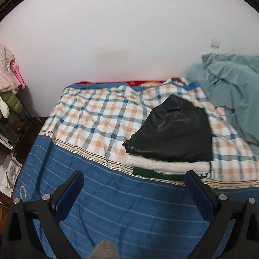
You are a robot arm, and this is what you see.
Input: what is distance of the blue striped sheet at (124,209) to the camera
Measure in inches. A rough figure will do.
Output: 14 inches from the camera.
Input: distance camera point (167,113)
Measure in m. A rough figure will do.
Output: Approximately 0.36 metres.
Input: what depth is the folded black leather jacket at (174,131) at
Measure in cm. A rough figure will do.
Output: The camera is 33 centimetres from the folded black leather jacket at (174,131).
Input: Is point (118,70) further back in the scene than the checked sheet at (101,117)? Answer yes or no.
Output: Yes.
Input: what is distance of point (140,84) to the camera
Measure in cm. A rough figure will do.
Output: Maybe 82 centimetres.
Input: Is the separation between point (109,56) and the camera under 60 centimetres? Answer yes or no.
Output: No.
